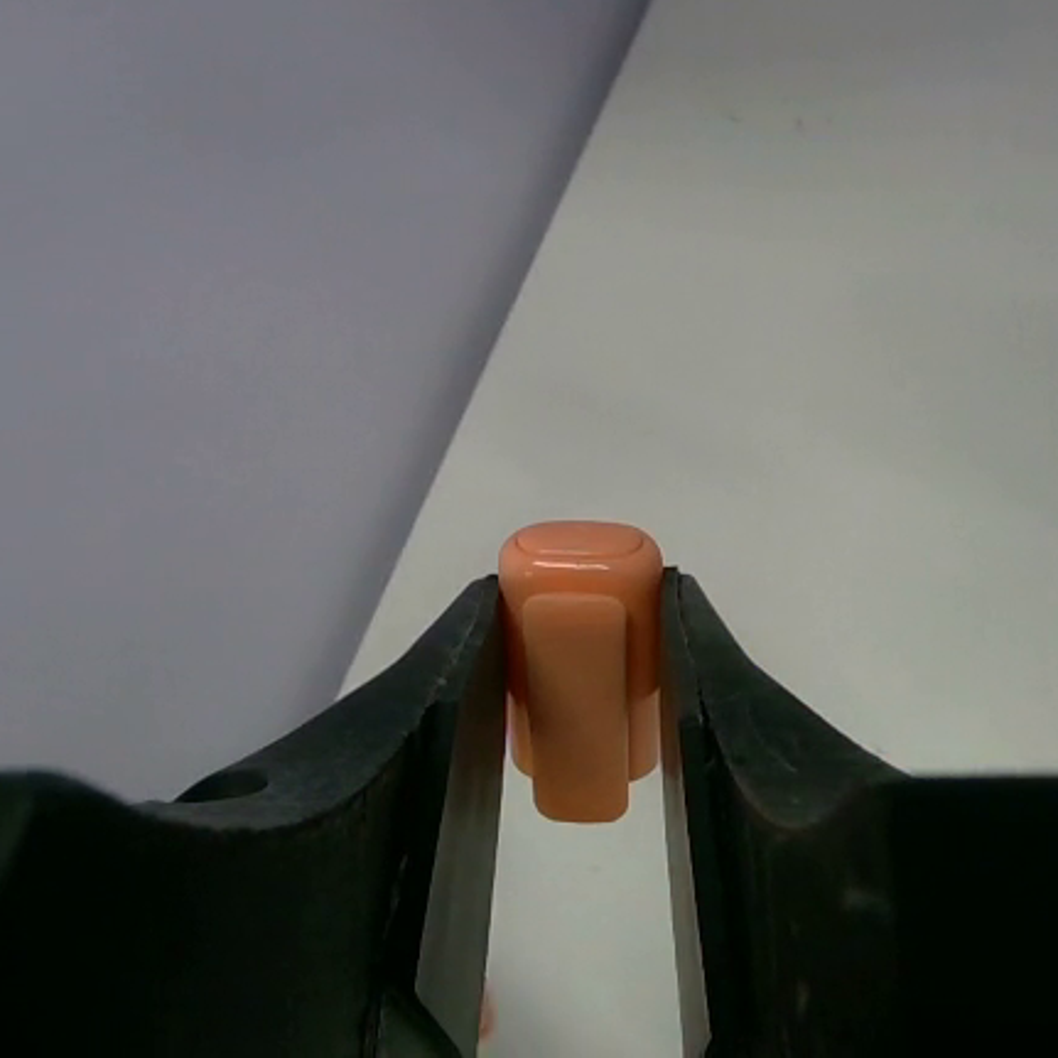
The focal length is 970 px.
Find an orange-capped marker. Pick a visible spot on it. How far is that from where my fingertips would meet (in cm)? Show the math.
Where the fingertips would meet: pixel (586, 601), depth ≈ 14.9 cm
Orange-capped marker: pixel (580, 580), depth ≈ 13.5 cm
Forward = object depth - fingertip depth = 13.5 - 14.9 = -1.4 cm
Right of the fingertips ≈ 0.0 cm
Down from the fingertips ≈ -0.5 cm
Distance = √(forward² + right² + down²) = √((-1.4)² + 0.0² + (-0.5)²) = 1.5 cm
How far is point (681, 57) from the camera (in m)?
0.624
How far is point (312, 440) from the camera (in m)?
0.619
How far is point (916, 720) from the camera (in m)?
0.379
